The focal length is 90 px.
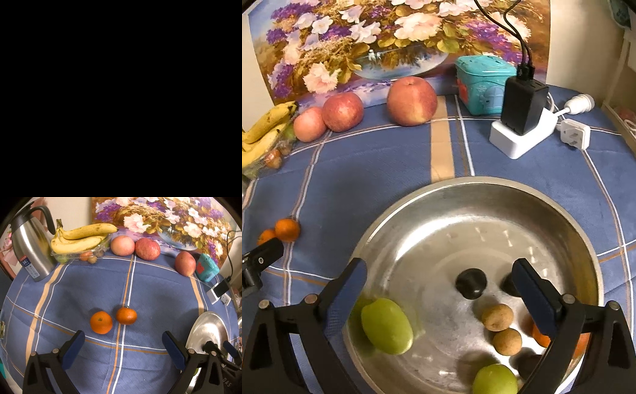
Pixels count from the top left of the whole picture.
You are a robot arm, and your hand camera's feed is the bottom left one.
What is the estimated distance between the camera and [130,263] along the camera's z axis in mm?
246

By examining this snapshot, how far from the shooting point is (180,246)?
0.794 feet

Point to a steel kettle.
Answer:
(29, 247)

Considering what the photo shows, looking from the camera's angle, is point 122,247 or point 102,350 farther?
point 122,247

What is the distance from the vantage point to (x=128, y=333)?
0.548ft

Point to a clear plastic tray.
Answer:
[75,255]

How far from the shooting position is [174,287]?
21.7 cm

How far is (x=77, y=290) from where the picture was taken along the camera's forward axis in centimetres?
20.1

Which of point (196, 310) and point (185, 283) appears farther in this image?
point (185, 283)

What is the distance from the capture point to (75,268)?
233 millimetres

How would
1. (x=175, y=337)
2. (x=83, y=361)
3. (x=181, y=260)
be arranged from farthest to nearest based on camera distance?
1. (x=181, y=260)
2. (x=175, y=337)
3. (x=83, y=361)

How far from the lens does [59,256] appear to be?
8.05 inches

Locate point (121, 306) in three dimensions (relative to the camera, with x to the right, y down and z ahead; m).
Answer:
(-0.001, 0.005, 0.190)

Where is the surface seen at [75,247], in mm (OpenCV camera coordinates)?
(-125, -149, 190)

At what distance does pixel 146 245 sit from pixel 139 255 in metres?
0.041

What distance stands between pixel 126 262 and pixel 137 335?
19.4 cm

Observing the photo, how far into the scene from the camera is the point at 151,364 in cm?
14.1

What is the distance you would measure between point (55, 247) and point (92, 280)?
165 mm

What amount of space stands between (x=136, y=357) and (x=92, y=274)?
215 mm
